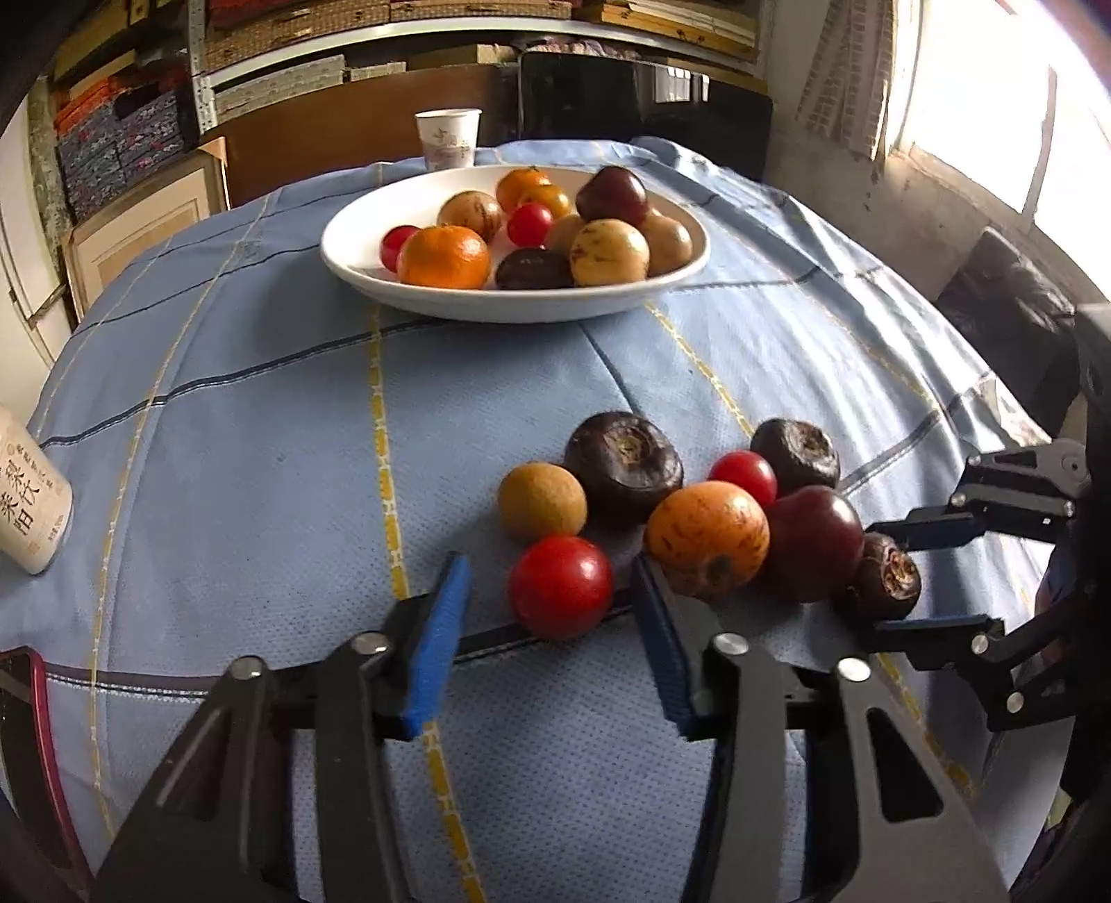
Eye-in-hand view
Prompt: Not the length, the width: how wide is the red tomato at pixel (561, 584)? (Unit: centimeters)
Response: 2.8 centimeters.

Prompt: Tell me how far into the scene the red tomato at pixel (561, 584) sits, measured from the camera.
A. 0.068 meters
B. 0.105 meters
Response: B

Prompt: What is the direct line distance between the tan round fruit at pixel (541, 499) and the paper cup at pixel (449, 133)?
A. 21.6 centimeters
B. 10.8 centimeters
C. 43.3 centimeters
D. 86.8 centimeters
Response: C

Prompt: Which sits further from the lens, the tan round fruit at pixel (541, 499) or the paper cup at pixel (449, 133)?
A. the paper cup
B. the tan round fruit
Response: A

